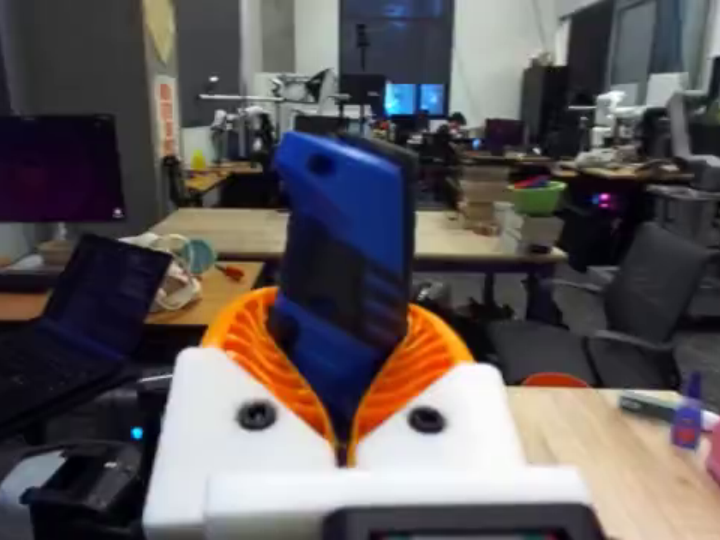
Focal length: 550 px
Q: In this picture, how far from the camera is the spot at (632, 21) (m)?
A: 5.452m or so.
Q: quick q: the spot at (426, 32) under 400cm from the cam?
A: No
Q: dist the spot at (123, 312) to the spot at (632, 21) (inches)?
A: About 236.3in, straight-line.
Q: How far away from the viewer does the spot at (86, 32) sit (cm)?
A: The depth is 267.0cm.
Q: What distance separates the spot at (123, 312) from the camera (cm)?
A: Roughly 92.7cm.
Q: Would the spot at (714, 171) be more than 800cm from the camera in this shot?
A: No
